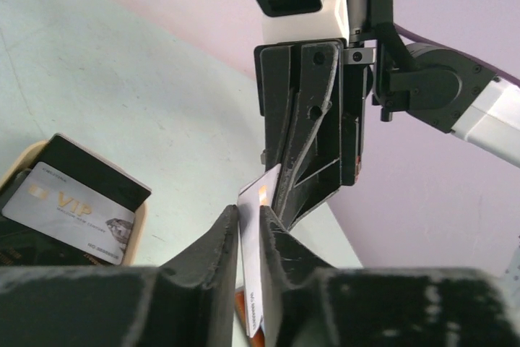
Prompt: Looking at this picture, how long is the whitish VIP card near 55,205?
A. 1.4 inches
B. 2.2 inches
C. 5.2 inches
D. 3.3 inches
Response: D.

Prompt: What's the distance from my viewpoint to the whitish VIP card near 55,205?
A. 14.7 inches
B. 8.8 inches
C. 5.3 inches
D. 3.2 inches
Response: B.

